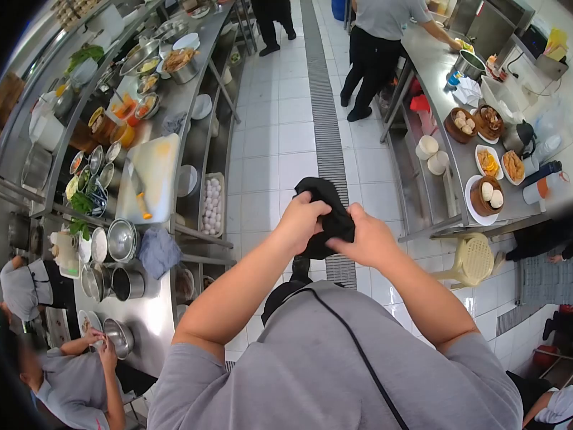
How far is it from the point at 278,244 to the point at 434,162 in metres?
1.018

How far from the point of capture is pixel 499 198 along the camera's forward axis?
0.491 metres

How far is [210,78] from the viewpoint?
4.469ft

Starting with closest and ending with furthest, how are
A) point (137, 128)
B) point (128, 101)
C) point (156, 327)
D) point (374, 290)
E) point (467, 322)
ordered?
point (467, 322), point (156, 327), point (128, 101), point (137, 128), point (374, 290)

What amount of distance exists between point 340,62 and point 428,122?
1.426 m

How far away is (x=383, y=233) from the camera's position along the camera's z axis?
15.01 inches

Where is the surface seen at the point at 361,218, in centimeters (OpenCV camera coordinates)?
(14.1, 0.8, 39.9)

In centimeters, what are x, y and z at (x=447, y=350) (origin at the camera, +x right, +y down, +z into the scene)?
(28.1, 25.0, 26.0)

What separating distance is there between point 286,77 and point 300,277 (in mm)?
1837

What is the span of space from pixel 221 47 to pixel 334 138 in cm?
132.6

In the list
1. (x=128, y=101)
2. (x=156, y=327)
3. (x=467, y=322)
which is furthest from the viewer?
(x=128, y=101)

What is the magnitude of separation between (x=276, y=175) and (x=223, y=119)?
2.245ft

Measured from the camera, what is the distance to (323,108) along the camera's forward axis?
5.763 feet

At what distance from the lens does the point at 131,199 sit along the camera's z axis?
0.777 metres

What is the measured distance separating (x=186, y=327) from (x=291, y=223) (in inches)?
10.18

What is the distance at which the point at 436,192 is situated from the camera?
0.971 metres

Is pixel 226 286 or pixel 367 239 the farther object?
pixel 367 239

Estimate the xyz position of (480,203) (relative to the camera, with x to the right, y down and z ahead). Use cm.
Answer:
(66.6, -3.7, 54.3)

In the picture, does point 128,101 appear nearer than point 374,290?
Yes

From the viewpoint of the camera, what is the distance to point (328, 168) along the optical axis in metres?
1.623

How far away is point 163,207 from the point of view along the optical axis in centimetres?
76.9

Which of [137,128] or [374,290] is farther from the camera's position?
[374,290]

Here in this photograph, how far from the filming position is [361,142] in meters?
1.607
